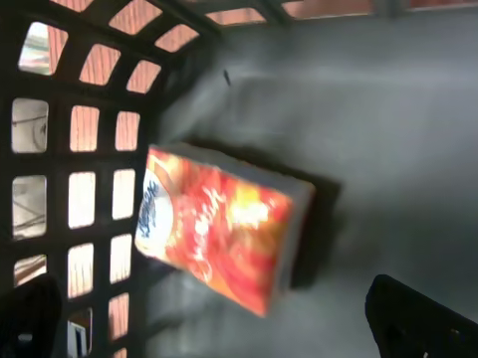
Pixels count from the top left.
L/R offset to the orange-red flat packet from the tips (cm)?
0.6cm right
